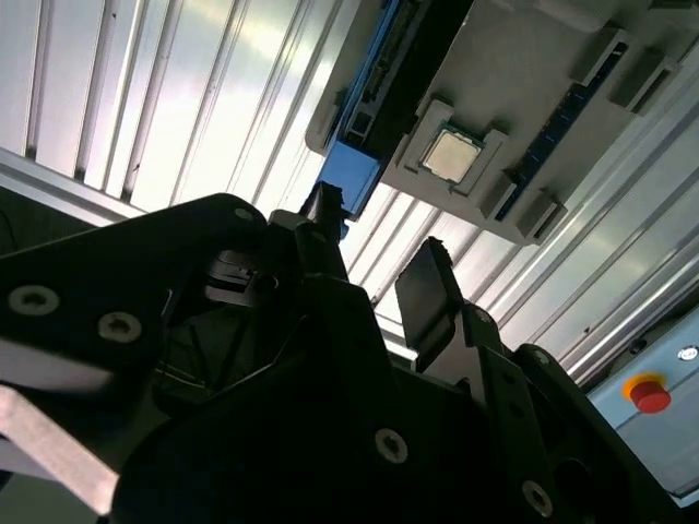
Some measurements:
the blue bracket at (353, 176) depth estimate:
18.2 cm.
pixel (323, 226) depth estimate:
12.1 cm.
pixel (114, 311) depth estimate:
6.7 cm.
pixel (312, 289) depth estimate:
8.9 cm.
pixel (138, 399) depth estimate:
6.6 cm.
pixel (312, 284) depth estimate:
9.0 cm.
